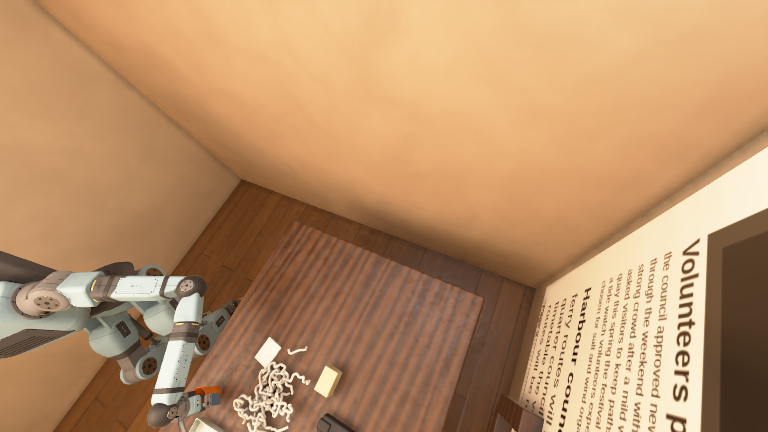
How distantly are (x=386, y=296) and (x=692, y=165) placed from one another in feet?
3.343

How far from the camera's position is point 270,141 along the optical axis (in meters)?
1.578

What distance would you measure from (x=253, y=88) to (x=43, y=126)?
1343 millimetres

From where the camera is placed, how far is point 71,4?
47.94 inches

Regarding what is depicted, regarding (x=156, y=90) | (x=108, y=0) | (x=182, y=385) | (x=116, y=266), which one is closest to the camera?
(x=182, y=385)

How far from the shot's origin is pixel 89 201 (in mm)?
1750

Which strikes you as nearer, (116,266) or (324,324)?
(324,324)

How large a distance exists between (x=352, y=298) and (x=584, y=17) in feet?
3.768

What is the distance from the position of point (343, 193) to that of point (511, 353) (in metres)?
1.433

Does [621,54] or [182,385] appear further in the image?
[182,385]

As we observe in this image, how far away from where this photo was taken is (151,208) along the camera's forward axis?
208.0cm

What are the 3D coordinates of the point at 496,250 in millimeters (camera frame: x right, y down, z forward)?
(628, 193, 1519)

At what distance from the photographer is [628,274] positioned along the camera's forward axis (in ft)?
1.767

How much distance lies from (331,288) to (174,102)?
1.563 m

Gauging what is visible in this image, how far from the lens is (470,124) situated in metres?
0.810

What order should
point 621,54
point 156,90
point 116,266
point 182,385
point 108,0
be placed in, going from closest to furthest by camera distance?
point 621,54, point 182,385, point 108,0, point 116,266, point 156,90

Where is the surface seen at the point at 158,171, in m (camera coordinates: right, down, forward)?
(-1.694, -0.334, 2.044)

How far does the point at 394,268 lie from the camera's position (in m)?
1.248

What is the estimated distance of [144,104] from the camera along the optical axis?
184.6 centimetres

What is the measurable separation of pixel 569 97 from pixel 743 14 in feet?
0.796

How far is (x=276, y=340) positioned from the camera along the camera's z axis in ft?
3.957

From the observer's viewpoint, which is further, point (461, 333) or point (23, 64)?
point (23, 64)

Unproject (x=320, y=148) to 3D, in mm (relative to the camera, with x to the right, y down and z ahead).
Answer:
(-321, -341, 1377)
